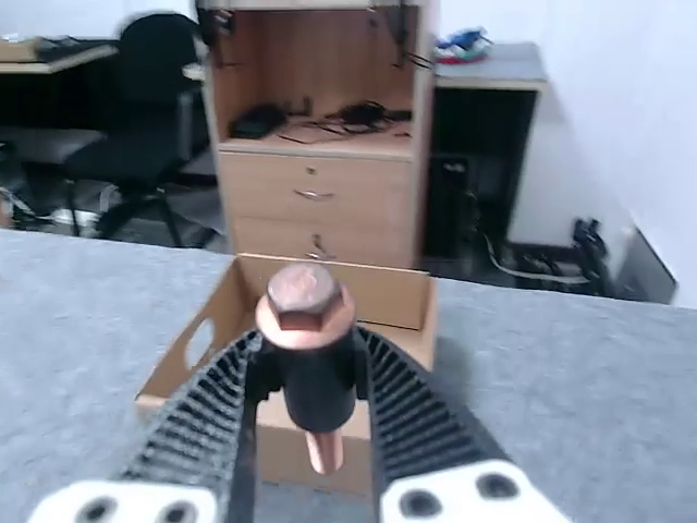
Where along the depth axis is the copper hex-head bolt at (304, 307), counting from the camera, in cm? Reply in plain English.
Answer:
The distance from the camera to the copper hex-head bolt at (304, 307) is 11.0cm.
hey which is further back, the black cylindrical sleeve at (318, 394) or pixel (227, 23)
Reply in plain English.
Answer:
Between the black cylindrical sleeve at (318, 394) and pixel (227, 23), the greater distance from the camera belongs to pixel (227, 23).
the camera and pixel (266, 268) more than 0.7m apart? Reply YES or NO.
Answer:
NO.
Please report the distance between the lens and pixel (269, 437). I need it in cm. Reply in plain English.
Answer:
The z-distance from the camera to pixel (269, 437) is 31.7cm.
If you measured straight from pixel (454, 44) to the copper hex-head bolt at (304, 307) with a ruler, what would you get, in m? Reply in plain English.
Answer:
As the crow flies, pixel (454, 44) to the copper hex-head bolt at (304, 307) is 1.480m.
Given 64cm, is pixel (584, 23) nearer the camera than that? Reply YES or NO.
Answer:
NO.
